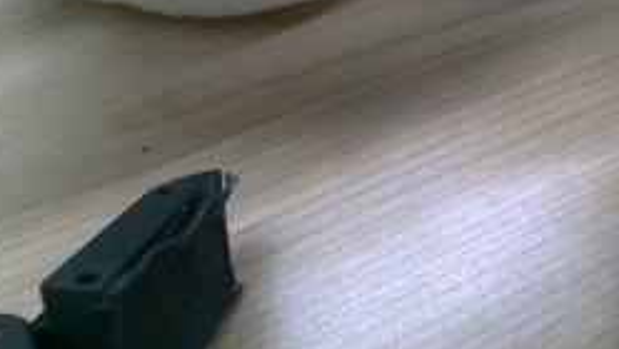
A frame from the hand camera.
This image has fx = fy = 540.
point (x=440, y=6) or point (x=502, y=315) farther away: point (x=440, y=6)
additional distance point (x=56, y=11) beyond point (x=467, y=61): 23 mm
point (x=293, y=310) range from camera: 100 mm
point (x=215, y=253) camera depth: 84 mm
